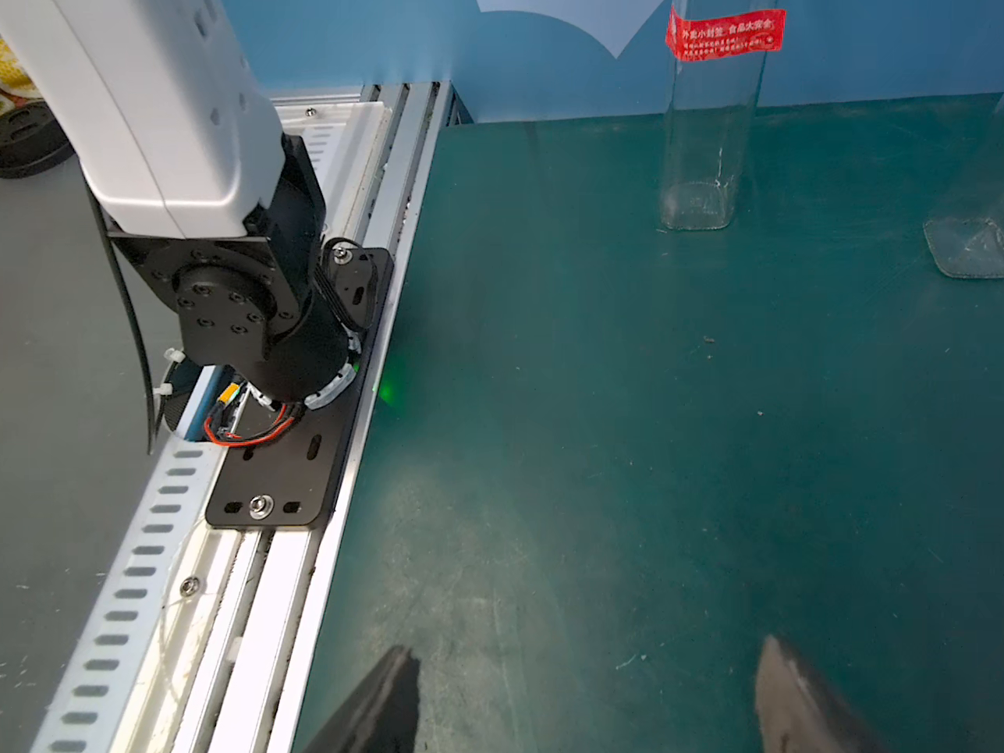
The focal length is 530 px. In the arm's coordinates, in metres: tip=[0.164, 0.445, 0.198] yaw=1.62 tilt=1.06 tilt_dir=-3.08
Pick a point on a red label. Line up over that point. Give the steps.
Red label: at (746, 33)
Going straight down, the gripper lands at: (592, 732)
Offset right in the image ≈ 0.089 m
Offset up in the image ≈ 0.302 m
Image right, in the arm's axes = (cos(yaw), sin(yaw)) = (cos(1.62), sin(1.62)) = (-0.049, 0.999)
Image up, in the arm's axes = (-sin(yaw), cos(yaw)) = (-0.999, -0.049)
Move = offset right × image right + offset up × image up = 0.089 × (-0.049, 0.999) + 0.302 × (-0.999, -0.049) = (-0.306, 0.074) m
New position = tip + move = (0.164, 0.445) + (-0.306, 0.074) = (-0.142, 0.519) m
Length of the move = √((-0.306)² + 0.074²) = 0.315 m
Lined up to begin with (within 0.02 m)? 0.315 ≥ 0.02, so no
